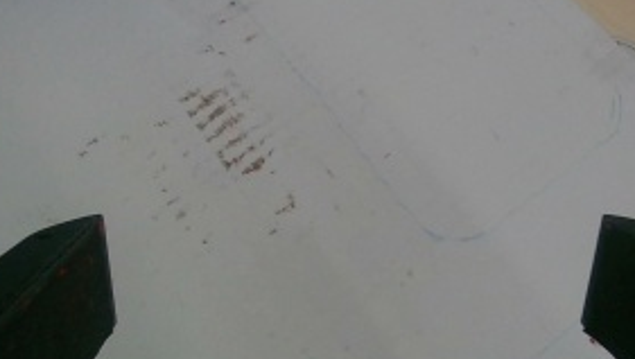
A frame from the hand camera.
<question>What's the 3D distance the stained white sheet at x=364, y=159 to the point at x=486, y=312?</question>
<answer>4.7 in</answer>
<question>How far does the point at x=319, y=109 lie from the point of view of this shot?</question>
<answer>12.9 in</answer>
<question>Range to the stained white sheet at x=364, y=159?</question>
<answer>12.5 in</answer>
